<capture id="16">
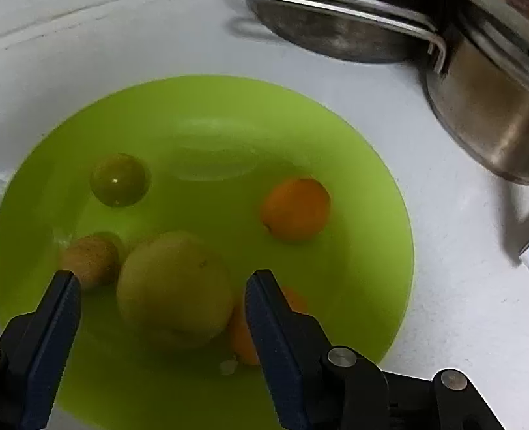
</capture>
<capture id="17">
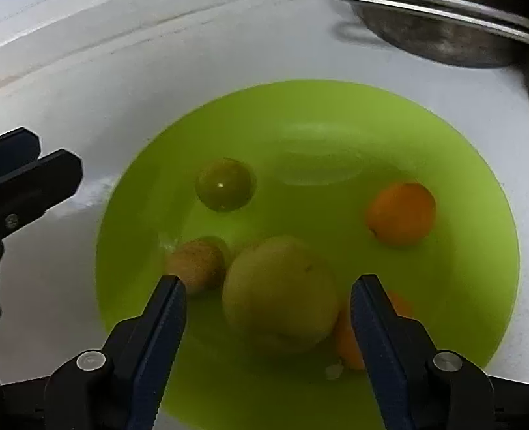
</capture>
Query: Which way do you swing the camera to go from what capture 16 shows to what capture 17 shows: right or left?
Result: left
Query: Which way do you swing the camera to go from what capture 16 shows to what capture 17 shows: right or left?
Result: left
